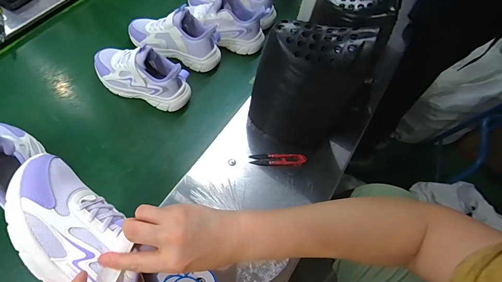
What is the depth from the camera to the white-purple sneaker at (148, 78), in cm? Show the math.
Edges: (94, 57), (191, 90)
Real size across the line of sight ≈ 21.2 cm
Size in pixels = √((191 - 94)² + (90 - 57)²) = 102 px
Focal length ≈ 290 px
Distance from the camera = focal length × real size / size in pixels = 290 × 21.2 / 102 = 60.3 cm
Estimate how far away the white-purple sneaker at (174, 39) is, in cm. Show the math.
Edges: (130, 22), (220, 59)
Real size across the line of sight ≈ 22.2 cm
Size in pixels = √((220 - 130)² + (59 - 22)²) = 97 px
Distance from the camera = focal length × real size / size in pixels = 290 × 22.2 / 97 = 66.4 cm
